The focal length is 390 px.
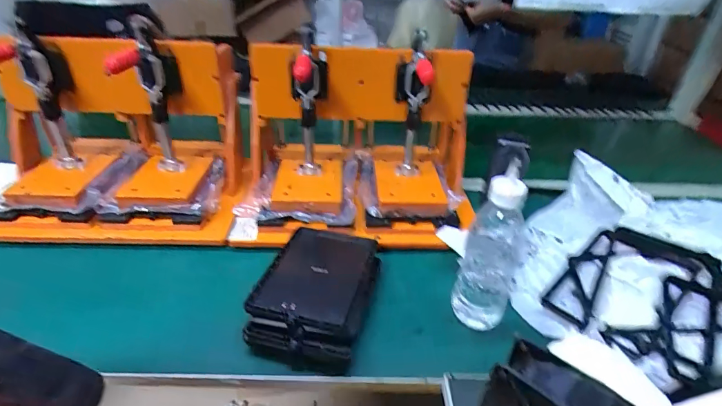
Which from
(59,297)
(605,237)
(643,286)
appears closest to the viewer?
(643,286)

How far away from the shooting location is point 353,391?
114.7 cm

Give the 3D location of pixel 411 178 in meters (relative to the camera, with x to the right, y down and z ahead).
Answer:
(0.083, -0.040, 0.646)

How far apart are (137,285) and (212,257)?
0.426 ft

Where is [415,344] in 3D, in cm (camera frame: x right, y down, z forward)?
(7.1, 18.3, 50.9)

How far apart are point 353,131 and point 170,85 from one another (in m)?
0.293

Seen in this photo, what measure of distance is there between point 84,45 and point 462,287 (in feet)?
2.021

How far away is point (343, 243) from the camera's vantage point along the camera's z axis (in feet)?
1.786

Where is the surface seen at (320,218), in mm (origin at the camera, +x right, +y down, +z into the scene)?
(-59, 23, 580)

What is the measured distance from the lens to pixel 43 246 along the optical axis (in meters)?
0.564

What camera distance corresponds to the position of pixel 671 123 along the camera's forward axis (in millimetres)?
1098

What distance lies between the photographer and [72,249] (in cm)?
56.9

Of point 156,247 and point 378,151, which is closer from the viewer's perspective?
point 156,247

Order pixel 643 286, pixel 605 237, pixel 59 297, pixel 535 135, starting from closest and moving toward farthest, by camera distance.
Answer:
1. pixel 643 286
2. pixel 605 237
3. pixel 59 297
4. pixel 535 135

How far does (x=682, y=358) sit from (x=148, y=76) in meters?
0.727

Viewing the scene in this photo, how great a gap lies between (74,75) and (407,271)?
58.0 cm

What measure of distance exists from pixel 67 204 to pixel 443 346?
571mm

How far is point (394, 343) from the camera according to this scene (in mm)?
497

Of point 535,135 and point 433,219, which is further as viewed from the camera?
point 535,135

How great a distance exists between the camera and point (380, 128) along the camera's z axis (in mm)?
645

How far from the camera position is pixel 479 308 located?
46.0 centimetres

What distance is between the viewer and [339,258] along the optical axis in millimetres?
545
